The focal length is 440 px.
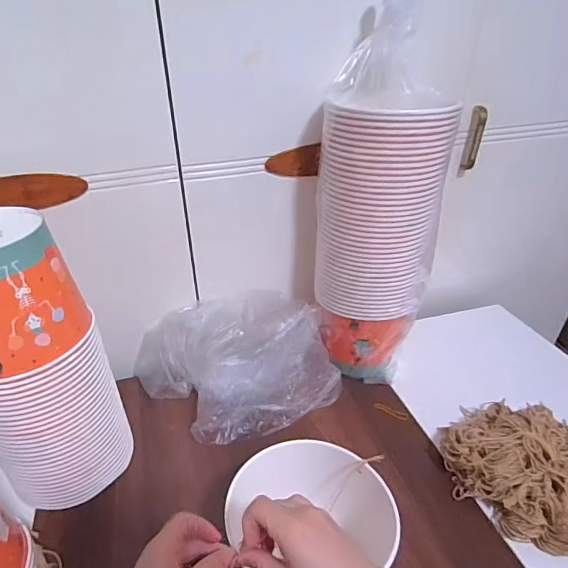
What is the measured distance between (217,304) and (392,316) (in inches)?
10.81

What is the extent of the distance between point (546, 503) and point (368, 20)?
0.657 meters

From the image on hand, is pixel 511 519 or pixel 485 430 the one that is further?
pixel 485 430

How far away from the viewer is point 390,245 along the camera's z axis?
0.625m

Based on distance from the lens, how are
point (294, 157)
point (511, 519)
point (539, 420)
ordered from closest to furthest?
point (511, 519) → point (539, 420) → point (294, 157)

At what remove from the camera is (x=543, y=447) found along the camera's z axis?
0.546 meters

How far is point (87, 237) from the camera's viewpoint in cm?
66.5

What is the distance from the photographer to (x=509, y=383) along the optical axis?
0.992 metres

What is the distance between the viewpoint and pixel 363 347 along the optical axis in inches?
28.13

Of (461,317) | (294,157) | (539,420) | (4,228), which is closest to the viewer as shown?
(4,228)

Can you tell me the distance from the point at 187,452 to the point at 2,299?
1.150ft

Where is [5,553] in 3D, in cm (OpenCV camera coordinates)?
(-27.6, 26.7, 39.7)

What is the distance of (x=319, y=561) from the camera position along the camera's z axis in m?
0.307

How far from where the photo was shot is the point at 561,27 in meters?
1.072

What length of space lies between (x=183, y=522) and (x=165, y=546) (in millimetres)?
25

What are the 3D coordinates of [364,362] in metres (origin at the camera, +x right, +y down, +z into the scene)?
(0.133, 0.133, 0.728)

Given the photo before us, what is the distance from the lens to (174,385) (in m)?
0.709

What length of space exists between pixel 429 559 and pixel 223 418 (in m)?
0.312

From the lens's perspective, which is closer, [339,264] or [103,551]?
[103,551]

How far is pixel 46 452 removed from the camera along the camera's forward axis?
1.647 ft

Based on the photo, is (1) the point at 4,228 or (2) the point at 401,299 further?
(2) the point at 401,299

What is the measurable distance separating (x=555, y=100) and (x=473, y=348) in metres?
0.629

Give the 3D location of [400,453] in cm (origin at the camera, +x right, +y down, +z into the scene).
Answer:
(16.5, 24.4, 61.5)
